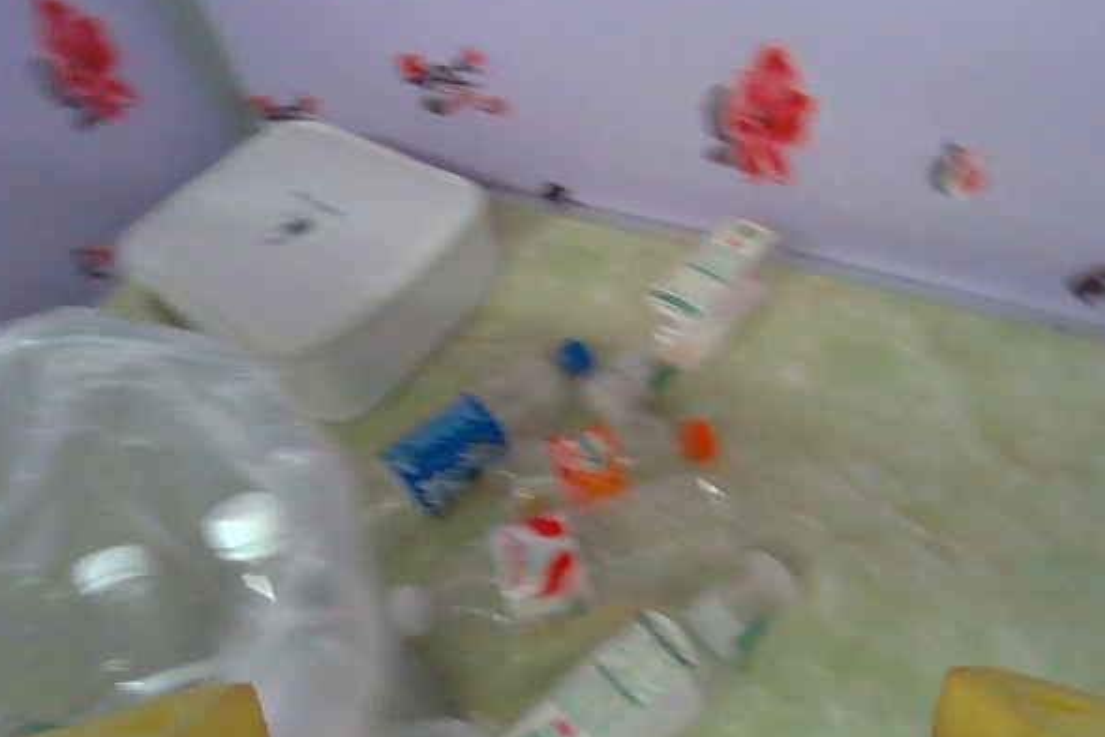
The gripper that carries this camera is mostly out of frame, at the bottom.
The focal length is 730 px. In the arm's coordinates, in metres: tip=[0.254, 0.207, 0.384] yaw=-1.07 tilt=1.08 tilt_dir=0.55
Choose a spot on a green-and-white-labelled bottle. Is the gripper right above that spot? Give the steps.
Green-and-white-labelled bottle: pixel (629, 700)
Going straight down, the gripper lands: below the image
Gap right in the image ≈ -0.011 m
Gap up in the image ≈ 0.089 m
Image right, in the arm's axes = (cos(yaw), sin(yaw)) = (cos(-1.07), sin(-1.07)) = (0.480, -0.877)
Image up, in the arm's axes = (-sin(yaw), cos(yaw)) = (0.877, 0.480)
Move = gap right × image right + gap up × image up = -0.011 × (0.480, -0.877) + 0.089 × (0.877, 0.480) = (0.073, 0.052) m
New position = tip + move = (0.254, 0.207) + (0.073, 0.052) = (0.327, 0.259) m
Length of the move = √(0.073² + 0.052²) = 0.090 m
Lined up (within 0.02 m)? 0.090 ≥ 0.02, so no
